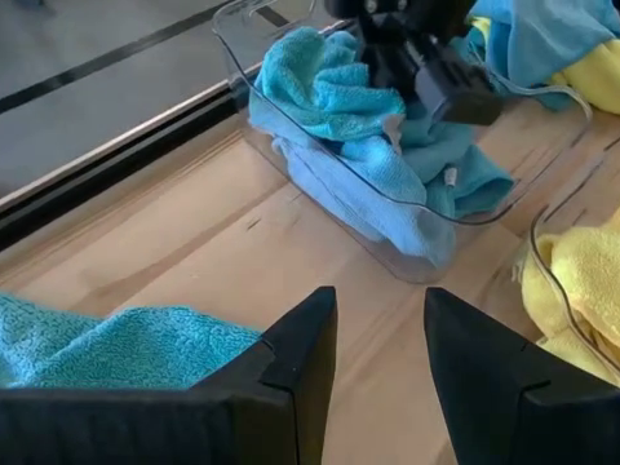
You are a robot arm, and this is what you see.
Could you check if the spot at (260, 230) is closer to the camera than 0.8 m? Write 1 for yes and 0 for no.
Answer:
1
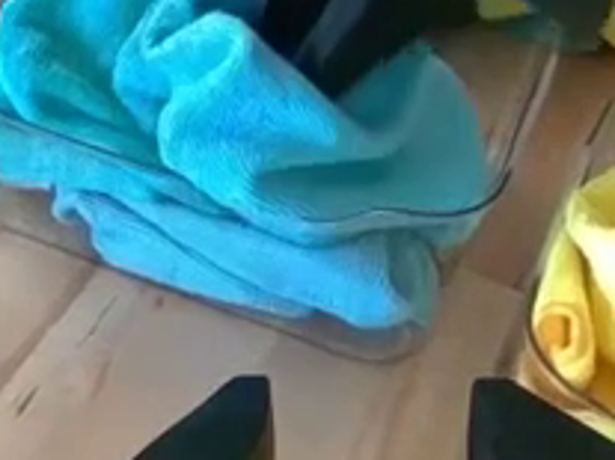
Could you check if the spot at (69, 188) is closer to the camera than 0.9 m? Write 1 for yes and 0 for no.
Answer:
1
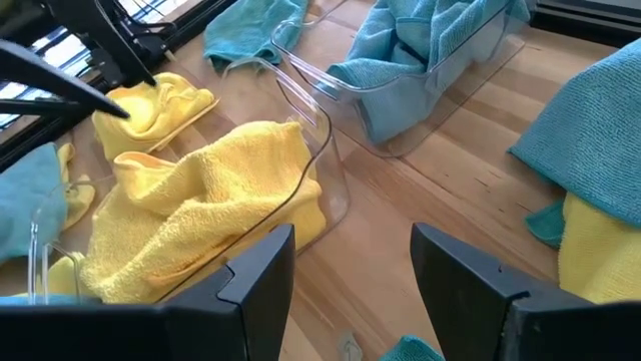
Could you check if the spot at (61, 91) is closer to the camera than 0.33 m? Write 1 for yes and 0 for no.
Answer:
1
